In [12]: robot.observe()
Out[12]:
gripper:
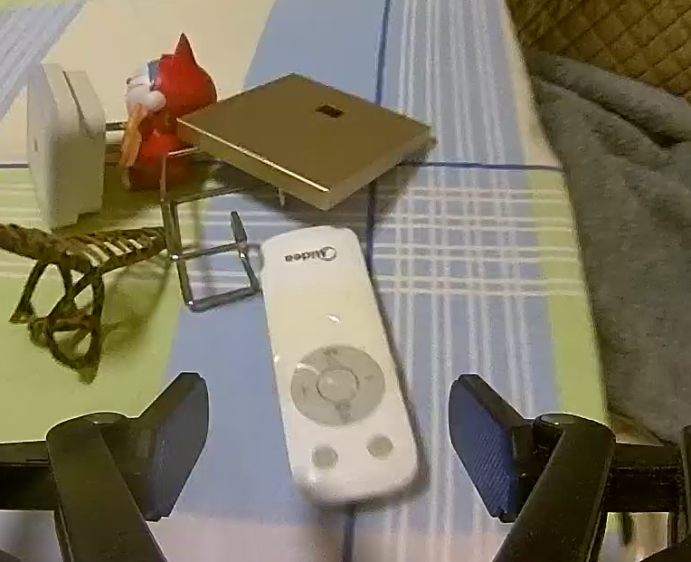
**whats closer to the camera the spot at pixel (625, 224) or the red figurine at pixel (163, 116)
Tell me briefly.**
That's the red figurine at pixel (163, 116).

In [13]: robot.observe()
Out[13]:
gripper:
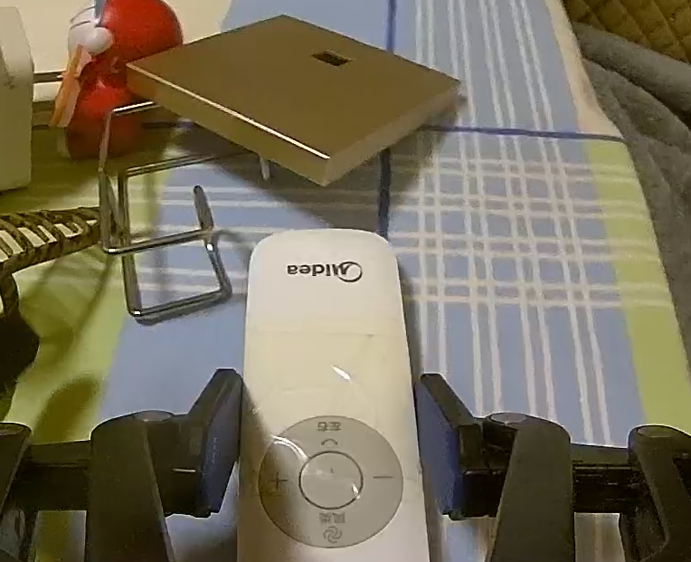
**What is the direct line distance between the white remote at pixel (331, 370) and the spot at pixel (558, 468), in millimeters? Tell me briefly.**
Roughly 70 mm in a straight line.

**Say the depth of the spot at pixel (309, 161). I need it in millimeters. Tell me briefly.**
Somewhere near 190 mm.

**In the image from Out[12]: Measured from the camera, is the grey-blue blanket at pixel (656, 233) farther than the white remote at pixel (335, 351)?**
Yes

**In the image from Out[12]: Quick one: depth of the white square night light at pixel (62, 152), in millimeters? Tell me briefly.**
About 271 mm from the camera.

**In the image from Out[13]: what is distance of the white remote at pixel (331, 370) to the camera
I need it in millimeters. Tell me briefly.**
I'd estimate 146 mm.

